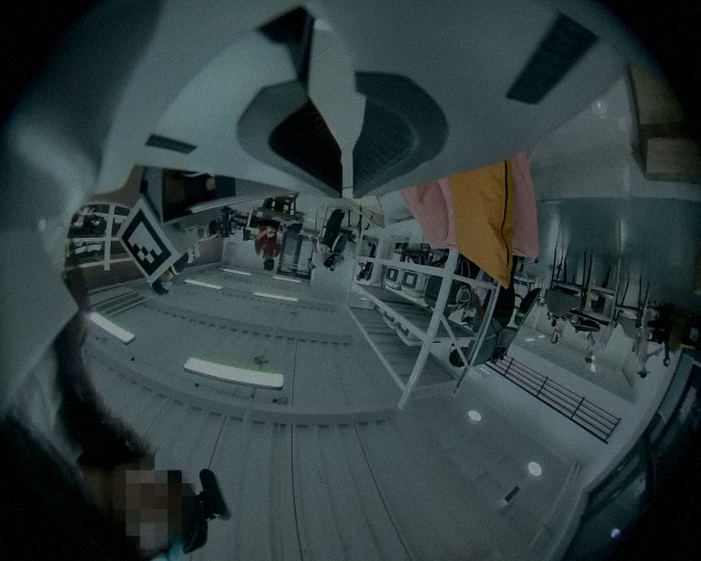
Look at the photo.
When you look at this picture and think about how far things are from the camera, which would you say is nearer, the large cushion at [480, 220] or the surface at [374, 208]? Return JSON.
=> {"estimate": "large cushion at [480, 220]"}
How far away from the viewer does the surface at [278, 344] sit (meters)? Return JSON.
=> {"estimate_m": 2.8}
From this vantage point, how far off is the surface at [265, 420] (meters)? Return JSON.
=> {"estimate_m": 1.3}
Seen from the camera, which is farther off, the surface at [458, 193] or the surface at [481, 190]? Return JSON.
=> {"estimate": "surface at [458, 193]"}
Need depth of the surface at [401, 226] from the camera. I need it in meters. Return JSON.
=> {"estimate_m": 1.5}
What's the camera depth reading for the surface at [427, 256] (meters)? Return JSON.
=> {"estimate_m": 2.0}
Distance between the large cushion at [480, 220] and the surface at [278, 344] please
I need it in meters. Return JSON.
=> {"estimate_m": 3.2}
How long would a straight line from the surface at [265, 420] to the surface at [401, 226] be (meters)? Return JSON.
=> {"estimate_m": 2.4}
